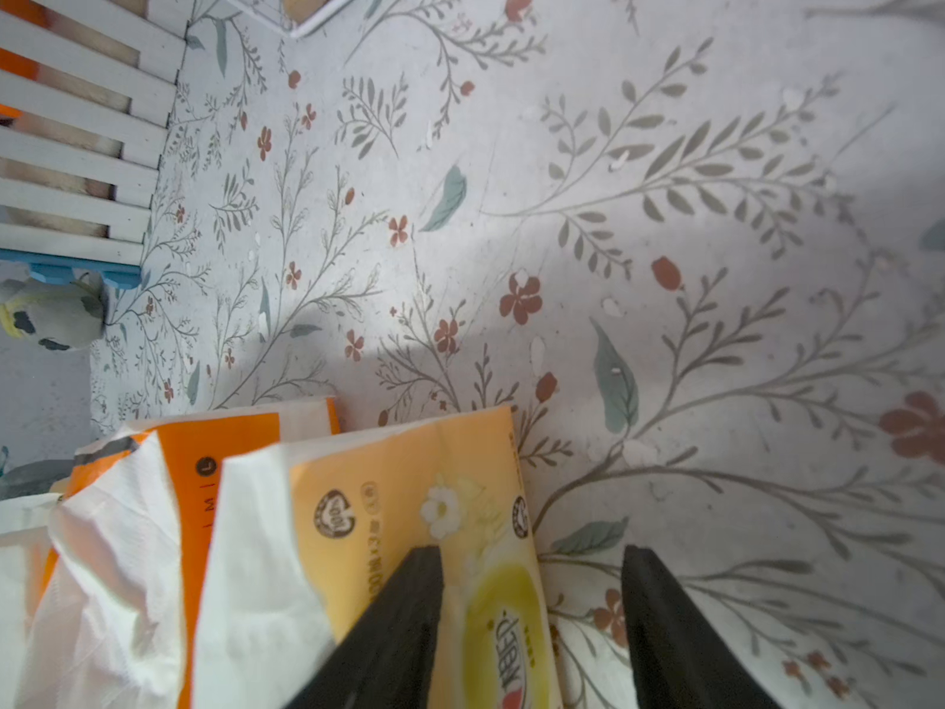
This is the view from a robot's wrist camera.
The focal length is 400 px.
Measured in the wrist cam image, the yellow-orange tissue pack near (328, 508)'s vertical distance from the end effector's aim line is 2.5 centimeters up.
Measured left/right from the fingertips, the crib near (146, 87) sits 28.6 centimeters left.
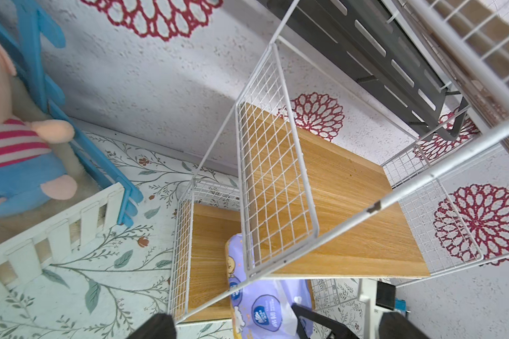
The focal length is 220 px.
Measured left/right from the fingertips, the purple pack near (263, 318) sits 2.5 centimeters left.
